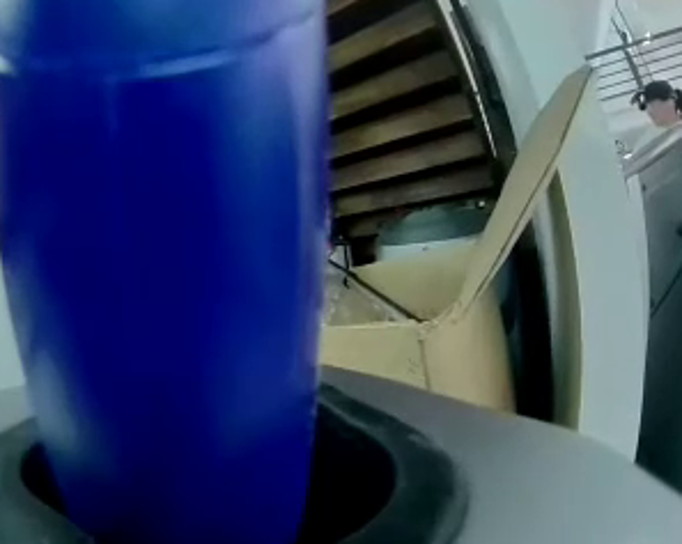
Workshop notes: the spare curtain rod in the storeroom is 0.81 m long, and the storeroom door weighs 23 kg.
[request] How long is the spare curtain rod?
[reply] The spare curtain rod is 0.81 m long.
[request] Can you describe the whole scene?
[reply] A shiny blue cylindrical object stands in the foreground at the left, over a dark opening with a black rim in a grey surface. Behind it are an open cardboard box and a set of brown wooden steps. At the far right, a person with dark hair is partly visible near a railing.
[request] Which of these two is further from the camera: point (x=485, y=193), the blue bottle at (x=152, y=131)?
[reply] Point (x=485, y=193) is the farther one.
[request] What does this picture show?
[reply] A large blue cylindrical object fills the left side of a close-up view, with an open cardboard box and wooden stairs behind it.
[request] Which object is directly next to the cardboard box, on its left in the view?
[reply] The blue cylindrical object
